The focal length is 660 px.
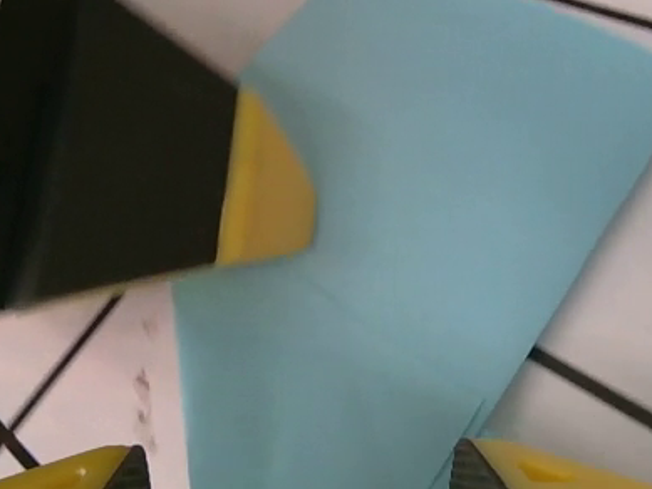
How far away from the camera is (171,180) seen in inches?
4.71

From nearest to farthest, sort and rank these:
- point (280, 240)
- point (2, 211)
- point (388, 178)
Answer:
point (2, 211) < point (280, 240) < point (388, 178)

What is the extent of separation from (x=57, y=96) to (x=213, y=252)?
3.9cm

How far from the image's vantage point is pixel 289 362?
17.4 centimetres

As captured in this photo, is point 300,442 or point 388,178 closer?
point 300,442

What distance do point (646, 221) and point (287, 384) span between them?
99 millimetres

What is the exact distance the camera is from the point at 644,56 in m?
0.19

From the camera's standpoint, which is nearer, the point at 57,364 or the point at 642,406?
the point at 642,406

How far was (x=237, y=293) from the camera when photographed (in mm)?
186

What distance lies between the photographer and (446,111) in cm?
19.5

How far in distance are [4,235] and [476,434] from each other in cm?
11.1

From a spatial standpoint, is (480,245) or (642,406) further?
(480,245)

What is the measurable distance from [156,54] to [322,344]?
87mm

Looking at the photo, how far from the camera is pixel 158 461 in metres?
0.17

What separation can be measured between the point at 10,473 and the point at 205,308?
73 millimetres

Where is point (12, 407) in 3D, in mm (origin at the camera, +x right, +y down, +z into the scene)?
(-94, 49, 192)

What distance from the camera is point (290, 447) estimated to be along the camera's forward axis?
0.17m

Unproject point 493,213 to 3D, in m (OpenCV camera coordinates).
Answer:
(0.044, -0.008, 0.178)

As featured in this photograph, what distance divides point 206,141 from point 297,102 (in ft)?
0.30

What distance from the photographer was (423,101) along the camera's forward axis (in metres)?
0.20

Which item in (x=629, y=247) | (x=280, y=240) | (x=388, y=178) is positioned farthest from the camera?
(x=388, y=178)

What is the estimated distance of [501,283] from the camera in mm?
170

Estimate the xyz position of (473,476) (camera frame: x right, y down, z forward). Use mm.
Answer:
(18, 29, 85)
